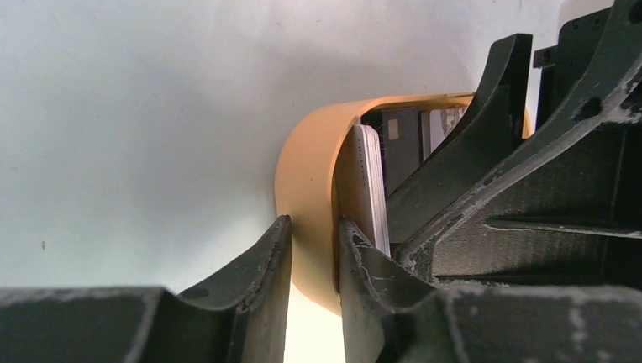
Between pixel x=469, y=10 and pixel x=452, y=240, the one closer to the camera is pixel x=452, y=240.
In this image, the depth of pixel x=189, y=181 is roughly 14.1 centimeters.
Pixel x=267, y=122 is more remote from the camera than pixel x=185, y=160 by 2.3 centimeters.
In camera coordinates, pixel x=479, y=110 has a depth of 17.2 centimeters.
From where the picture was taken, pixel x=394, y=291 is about 7.6 centimeters away.
